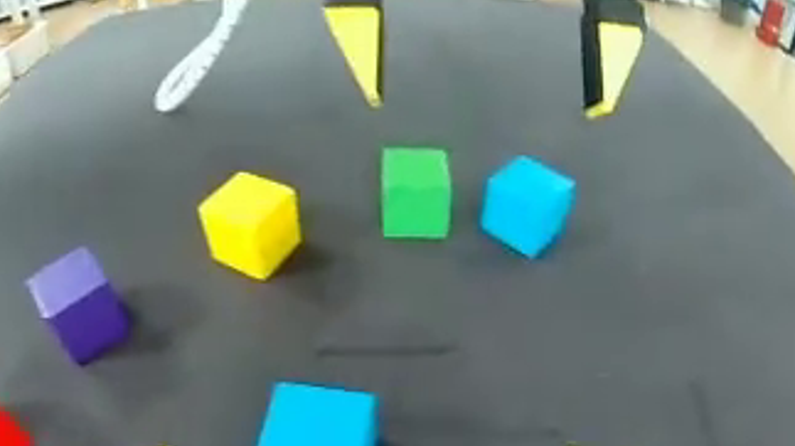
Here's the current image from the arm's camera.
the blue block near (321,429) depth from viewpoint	142mm
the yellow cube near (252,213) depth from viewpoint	207mm
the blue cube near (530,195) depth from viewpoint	220mm
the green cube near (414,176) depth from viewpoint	228mm
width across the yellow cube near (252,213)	42mm
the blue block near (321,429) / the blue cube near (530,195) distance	138mm
